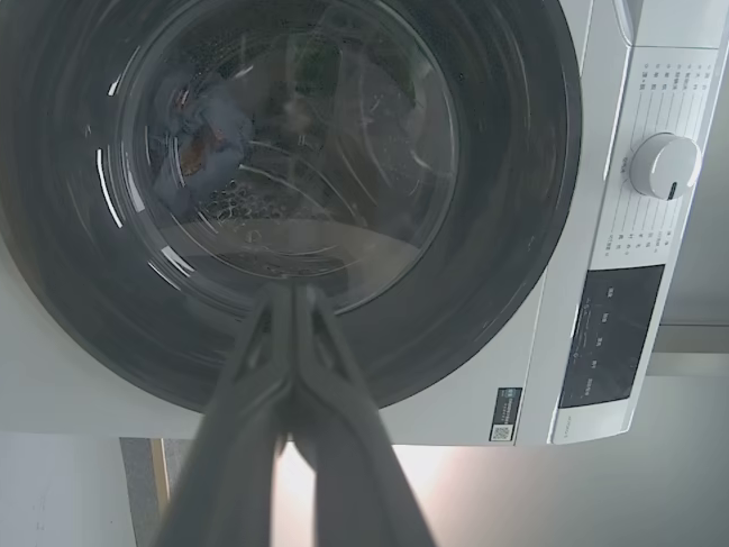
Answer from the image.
Tell me the distance between the camera and point (354, 300). No need to be exact.
0.51 metres.
Can you estimate how far point (81, 110) is from point (392, 349)? No need to be exact.
0.33 metres.
What distance separates point (81, 110) from the camera? No need to be exact.
0.42 metres.
Distance, point (354, 300) to point (373, 302)? No need to be exact.
0.02 metres.
Point (373, 302) is how far from the camera? No need to be exact.
0.50 metres.
Estimate how far from the lens point (427, 354) is. No need to be exact.
0.47 metres.
